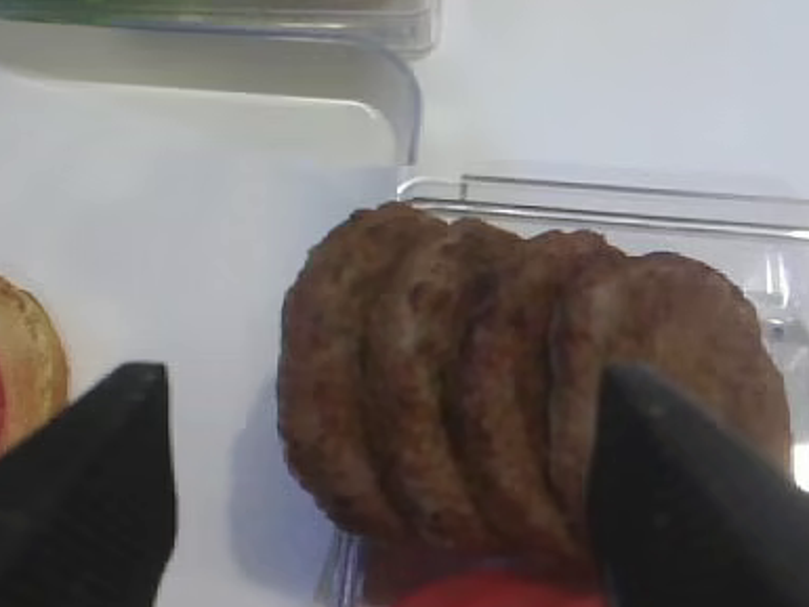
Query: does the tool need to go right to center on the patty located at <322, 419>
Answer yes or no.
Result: No
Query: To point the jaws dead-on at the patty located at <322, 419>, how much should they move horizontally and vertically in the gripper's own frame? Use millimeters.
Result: Left: 14 mm / down: 60 mm
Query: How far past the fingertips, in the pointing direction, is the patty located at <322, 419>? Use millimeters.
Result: 99 mm
